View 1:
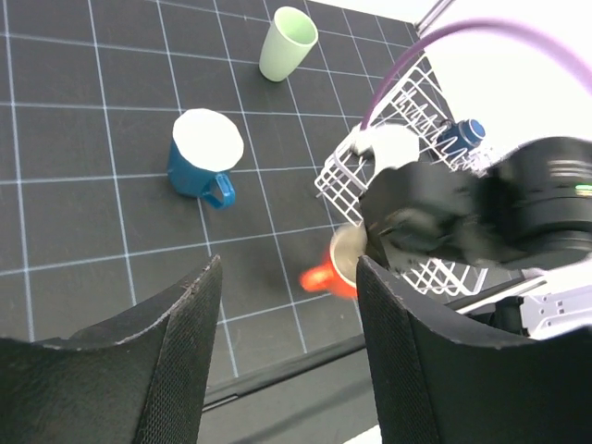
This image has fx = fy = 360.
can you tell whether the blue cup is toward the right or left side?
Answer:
left
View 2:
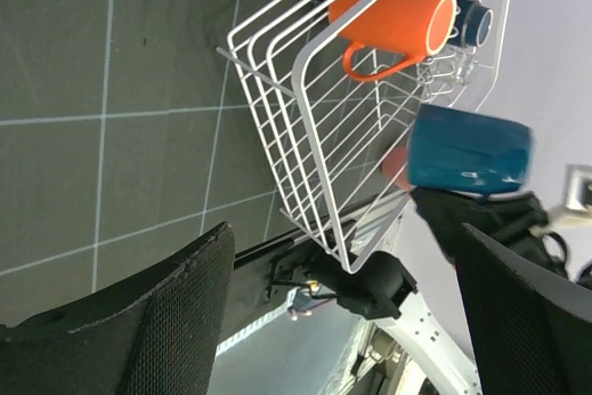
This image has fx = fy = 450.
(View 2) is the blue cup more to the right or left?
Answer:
right
